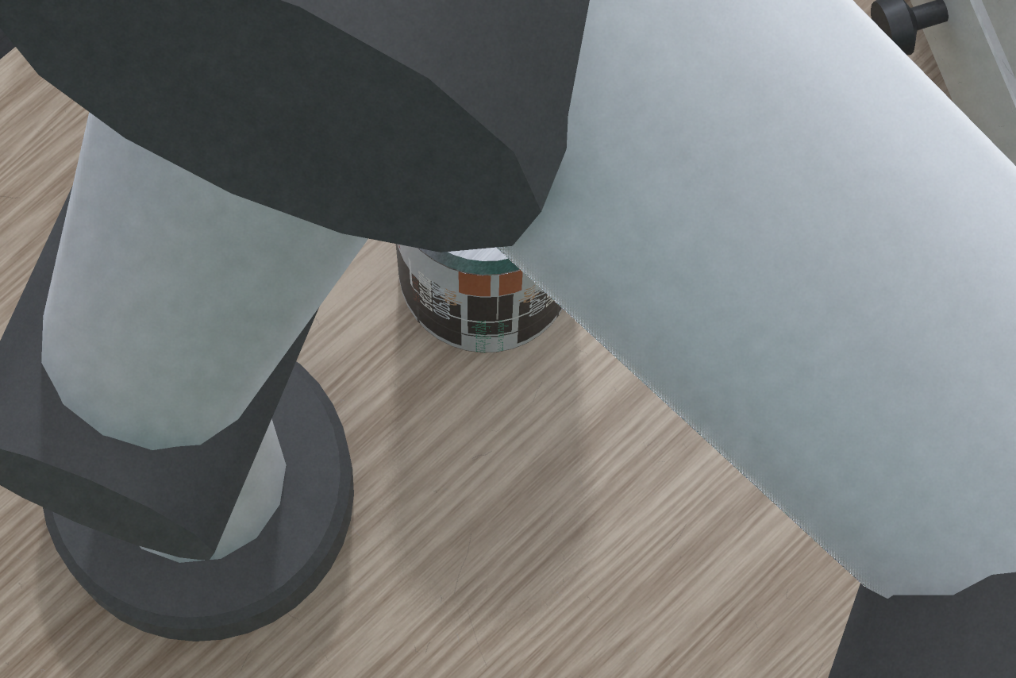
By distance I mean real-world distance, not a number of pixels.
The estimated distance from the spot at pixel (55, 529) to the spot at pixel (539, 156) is 61.9 centimetres.
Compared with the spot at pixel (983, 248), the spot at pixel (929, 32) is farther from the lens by 64.2 centimetres.
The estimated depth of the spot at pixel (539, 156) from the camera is 36.6 centimetres.
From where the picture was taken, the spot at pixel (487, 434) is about 99.7 centimetres away.
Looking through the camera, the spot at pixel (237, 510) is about 89.6 centimetres away.
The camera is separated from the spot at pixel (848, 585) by 98.0 centimetres.
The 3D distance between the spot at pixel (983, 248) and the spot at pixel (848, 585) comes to 60.1 centimetres.
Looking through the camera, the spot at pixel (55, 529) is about 94.8 centimetres away.
